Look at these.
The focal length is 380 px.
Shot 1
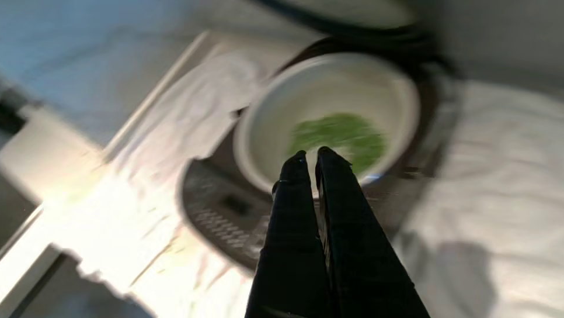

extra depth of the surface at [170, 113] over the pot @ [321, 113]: 29.0 cm
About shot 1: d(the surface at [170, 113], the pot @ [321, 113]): 43.4 cm
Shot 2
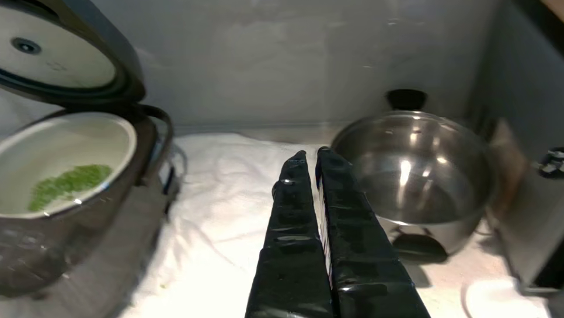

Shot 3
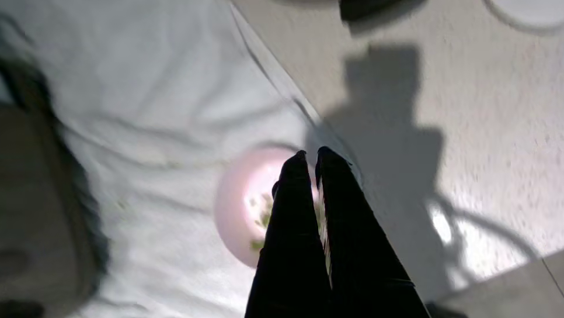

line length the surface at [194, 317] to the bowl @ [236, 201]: 14.8 cm
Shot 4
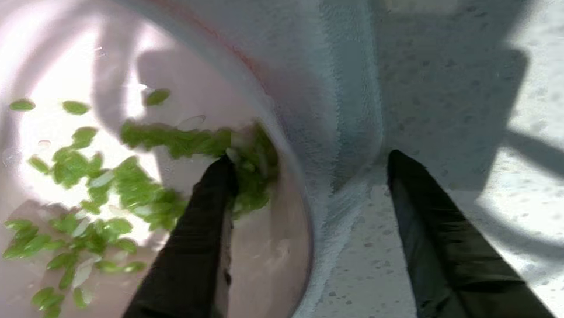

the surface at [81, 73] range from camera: 12.7 cm
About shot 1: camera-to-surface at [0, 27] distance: 64.2 cm
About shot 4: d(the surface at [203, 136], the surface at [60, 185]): 6.4 cm
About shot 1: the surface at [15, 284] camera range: 77.5 cm
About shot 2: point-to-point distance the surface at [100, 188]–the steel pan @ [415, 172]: 49.7 cm
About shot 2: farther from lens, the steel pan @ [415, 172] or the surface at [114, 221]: the steel pan @ [415, 172]
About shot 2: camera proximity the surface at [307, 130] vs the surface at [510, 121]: the surface at [510, 121]
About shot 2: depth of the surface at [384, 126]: 65.1 cm
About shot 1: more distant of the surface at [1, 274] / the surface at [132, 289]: the surface at [1, 274]
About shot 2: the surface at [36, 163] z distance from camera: 61.2 cm
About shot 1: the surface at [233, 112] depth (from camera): 79.9 cm
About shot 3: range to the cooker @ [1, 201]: 34.9 cm
